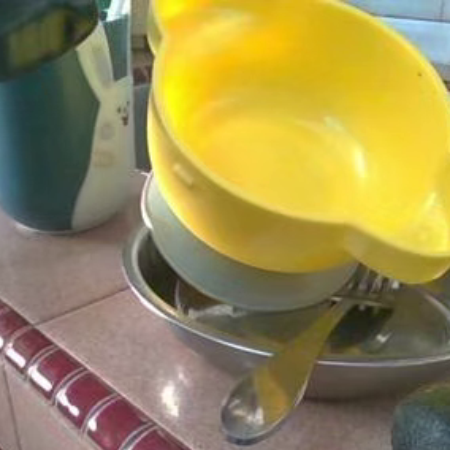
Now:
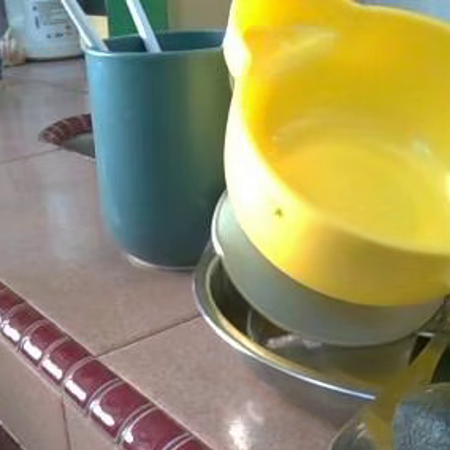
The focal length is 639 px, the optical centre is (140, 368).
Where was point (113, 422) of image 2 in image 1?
[50, 386]
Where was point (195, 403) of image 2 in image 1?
[125, 366]
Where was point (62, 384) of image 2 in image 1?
[3, 352]
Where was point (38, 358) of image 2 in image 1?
out of view
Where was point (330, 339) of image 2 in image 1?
[254, 306]
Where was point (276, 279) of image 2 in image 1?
[202, 252]
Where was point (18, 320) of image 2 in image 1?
out of view
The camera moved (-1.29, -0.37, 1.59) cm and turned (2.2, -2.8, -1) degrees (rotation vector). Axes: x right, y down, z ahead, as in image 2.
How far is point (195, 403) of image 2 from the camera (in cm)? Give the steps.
Same point in image 1: (125, 366)
Lens distortion: small
Without the rotation = (125, 366) rotated by (-2.2, 2.8, 1) degrees = (156, 391)
Disparity in x = 156 - 195 = -39 px
Pixels from centre = 156 - 140 = 16 px
Depth = (focal length × move right - pixels from centre × move ahead) / disparity = (639 × (-1.29) - 16 × 1.59) / (-39) = (-824.31 - 25.44) / (-39) = -849.75 / (-39) = 21.8 cm
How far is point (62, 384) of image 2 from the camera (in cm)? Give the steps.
Same point in image 1: (3, 352)
Lens distortion: small
Without the rotation = (3, 352) rotated by (-2.2, 2.8, 1) degrees = (35, 374)
Disparity in x = 35 - 62 = -27 px
Pixels from centre = 35 - 140 = -105 px
Depth = (focal length × move right - pixels from centre × move ahead) / disparity = (639 × (-1.29) - (-105) × 1.59) / (-27) = (-824.31 - (-166.95)) / (-27) = -657.36 / (-27) = 24.3 cm
